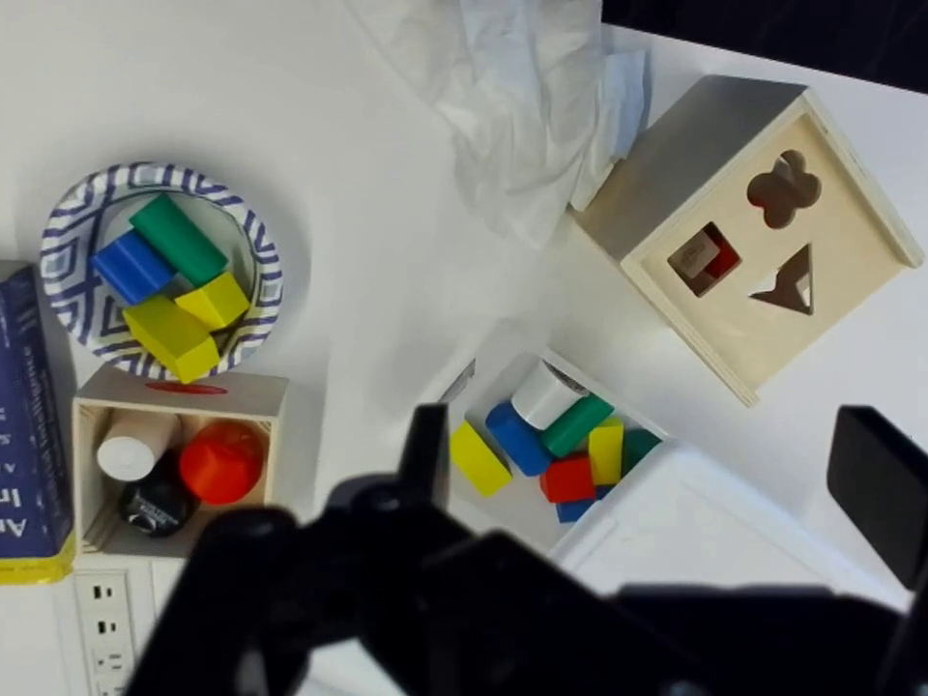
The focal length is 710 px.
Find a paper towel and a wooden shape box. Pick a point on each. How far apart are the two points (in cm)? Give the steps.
Paper towel: at (519, 117), depth ≈ 49.2 cm
Wooden shape box: at (756, 255), depth ≈ 43.6 cm
Gap across the image ≈ 17.8 cm
Depth gap = 49.2 − 43.6 = 5.6 cm
Straight-line distance = √(gap across the image² + depth gap²) = √(17.8² + 5.6²) = 18.7 cm
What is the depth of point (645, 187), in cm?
46.5
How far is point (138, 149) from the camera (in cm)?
46.5
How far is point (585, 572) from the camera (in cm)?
50.0
